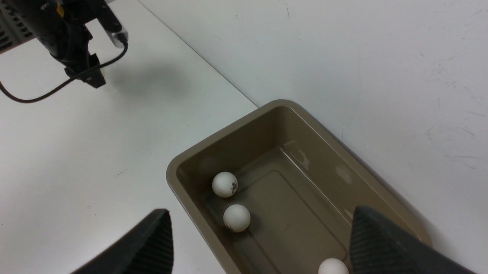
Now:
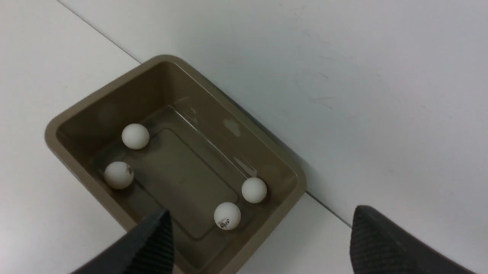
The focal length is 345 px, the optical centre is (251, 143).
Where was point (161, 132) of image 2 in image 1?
[270, 174]
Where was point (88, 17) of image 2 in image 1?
[212, 60]
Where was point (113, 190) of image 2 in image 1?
[219, 230]
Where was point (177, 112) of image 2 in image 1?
[286, 154]
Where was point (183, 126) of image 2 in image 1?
[291, 169]
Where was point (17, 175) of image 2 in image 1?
[138, 204]
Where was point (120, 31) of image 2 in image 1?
[239, 74]
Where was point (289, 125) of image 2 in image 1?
[413, 181]
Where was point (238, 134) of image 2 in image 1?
[350, 185]
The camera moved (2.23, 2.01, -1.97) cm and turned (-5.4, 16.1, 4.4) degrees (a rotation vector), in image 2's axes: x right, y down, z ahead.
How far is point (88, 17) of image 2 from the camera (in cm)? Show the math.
Match in image 1: (212, 60)
Lens distortion: small
Corrected for the turn = (212, 60) rotated by (5.4, -16.1, -4.4) degrees = (96, 24)
Disparity in x = 96 - 88 = 8 px, too small to triangulate
Depth by eye: about 64.3 cm
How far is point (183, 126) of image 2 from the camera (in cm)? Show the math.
Match in image 1: (291, 169)
Lens distortion: small
Corrected for the turn = (291, 169) rotated by (5.4, -16.1, -4.4) degrees = (194, 137)
Disparity in x = 194 - 183 = 11 px
Pixels from centre = 194 - 251 = -57 px
Depth = (focal length * move right - pixels from centre * move ahead) / disparity = (345 * 2.23 - (-57) * (-1.97)) / 11 = (769.35 - 112.29) / 11 = 657.06 / 11 = 59.7 cm
